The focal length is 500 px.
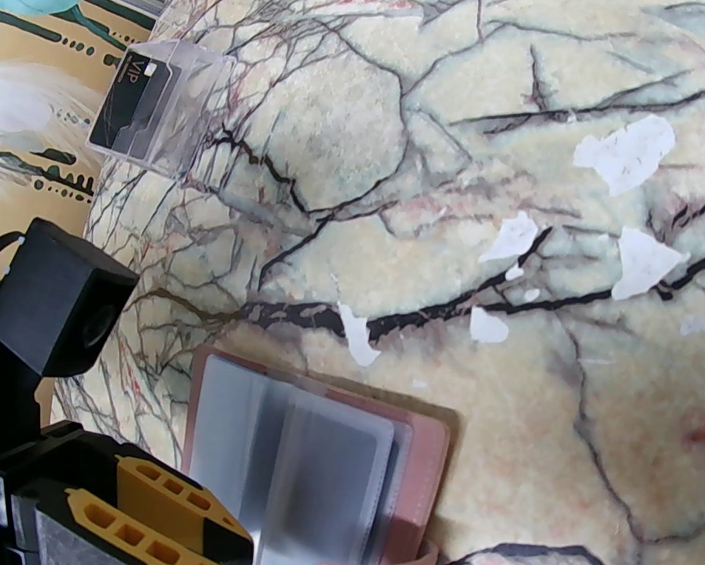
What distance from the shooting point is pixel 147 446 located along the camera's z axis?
0.304 meters

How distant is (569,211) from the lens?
14.5 centimetres

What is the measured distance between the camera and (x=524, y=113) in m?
0.164

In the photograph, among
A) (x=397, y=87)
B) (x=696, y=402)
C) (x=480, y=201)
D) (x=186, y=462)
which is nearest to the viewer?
(x=696, y=402)

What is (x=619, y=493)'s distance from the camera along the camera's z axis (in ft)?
0.370

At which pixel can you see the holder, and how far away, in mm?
(427,466), 152 mm

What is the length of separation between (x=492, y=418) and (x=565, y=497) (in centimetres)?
3.6

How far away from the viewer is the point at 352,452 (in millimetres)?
168

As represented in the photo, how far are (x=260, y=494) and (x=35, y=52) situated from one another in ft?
2.242

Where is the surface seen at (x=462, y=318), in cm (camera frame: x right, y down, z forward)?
(3.7, 1.2, 16.5)

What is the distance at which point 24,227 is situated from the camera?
1.821 feet

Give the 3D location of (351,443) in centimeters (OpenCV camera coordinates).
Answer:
(0.0, 5.7, 17.0)

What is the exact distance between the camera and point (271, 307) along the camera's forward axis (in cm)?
24.0

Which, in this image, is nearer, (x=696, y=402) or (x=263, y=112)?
(x=696, y=402)

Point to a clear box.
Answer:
[183,115]

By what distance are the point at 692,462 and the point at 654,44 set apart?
132 mm

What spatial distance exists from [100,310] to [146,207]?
10.65 inches

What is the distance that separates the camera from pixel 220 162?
31.5cm
